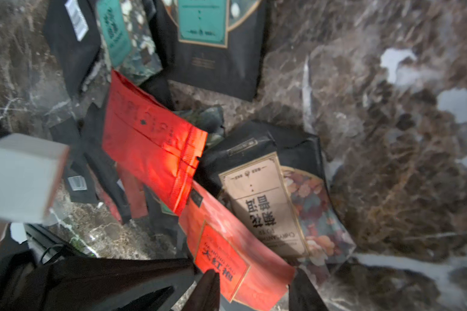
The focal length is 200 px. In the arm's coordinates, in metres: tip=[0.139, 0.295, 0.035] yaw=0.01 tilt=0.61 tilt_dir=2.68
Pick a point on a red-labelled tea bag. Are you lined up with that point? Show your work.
Red-labelled tea bag: pixel (262, 272)
Where the gripper would land if lowered straight down: (261, 264)
Error right in the image ≈ 0.001 m
Error up in the image ≈ -0.005 m
Image right, in the arm's axes = (cos(yaw), sin(yaw)) = (cos(0.01), sin(0.01)) = (1.000, 0.010)
Image up, in the arm's axes = (-sin(yaw), cos(yaw)) = (-0.010, 1.000)
Move = error right · image right + error up · image up = 0.001 · (1.000, 0.010) + (-0.005) · (-0.010, 1.000) = (0.001, -0.005) m
Target = tip + move = (0.139, 0.295) + (0.001, -0.005) = (0.140, 0.290) m
Length of the move = √(0.001² + (-0.005)²) = 0.005 m
Lined up (within 0.02 m)? 0.005 < 0.02, so yes
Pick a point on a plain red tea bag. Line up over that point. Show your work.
Plain red tea bag: pixel (150, 142)
Where the gripper would land if lowered straight down: (261, 264)
Error right in the image ≈ -0.071 m
Error up in the image ≈ 0.054 m
Image right, in the arm's axes = (cos(yaw), sin(yaw)) = (cos(0.01), sin(0.01)) = (1.000, 0.010)
Image up, in the arm's axes = (-sin(yaw), cos(yaw)) = (-0.010, 1.000)
Move = error right · image right + error up · image up = -0.071 · (1.000, 0.010) + 0.054 · (-0.010, 1.000) = (-0.072, 0.053) m
Target = tip + move = (0.139, 0.295) + (-0.072, 0.053) = (0.067, 0.348) m
Length of the move = √((-0.072)² + 0.053²) = 0.089 m
Already lined up (within 0.02 m)? 0.089 ≥ 0.02, so no
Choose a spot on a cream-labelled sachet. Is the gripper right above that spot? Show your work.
Cream-labelled sachet: pixel (262, 201)
Where the gripper would land if lowered straight down: (261, 264)
Error right in the image ≈ -0.003 m
Error up in the image ≈ 0.029 m
Image right, in the arm's axes = (cos(yaw), sin(yaw)) = (cos(0.01), sin(0.01)) = (1.000, 0.010)
Image up, in the arm's axes = (-sin(yaw), cos(yaw)) = (-0.010, 1.000)
Move = error right · image right + error up · image up = -0.003 · (1.000, 0.010) + 0.029 · (-0.010, 1.000) = (-0.003, 0.029) m
Target = tip + move = (0.139, 0.295) + (-0.003, 0.029) = (0.136, 0.324) m
Length of the move = √((-0.003)² + 0.029²) = 0.029 m
Lined up (within 0.02 m)? 0.029 ≥ 0.02, so no
